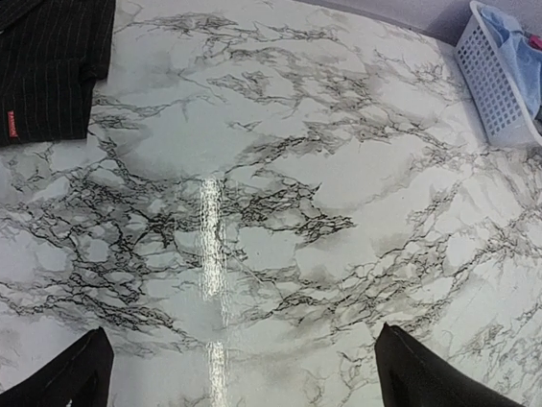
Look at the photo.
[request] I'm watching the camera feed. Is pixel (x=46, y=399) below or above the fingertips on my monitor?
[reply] below
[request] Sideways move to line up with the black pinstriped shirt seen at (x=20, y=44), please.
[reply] left 24.3 cm
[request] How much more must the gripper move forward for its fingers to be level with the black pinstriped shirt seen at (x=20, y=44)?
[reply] approx. 25.1 cm
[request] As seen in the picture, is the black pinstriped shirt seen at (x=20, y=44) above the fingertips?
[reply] yes
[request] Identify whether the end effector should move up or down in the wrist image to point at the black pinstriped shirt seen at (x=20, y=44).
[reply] up
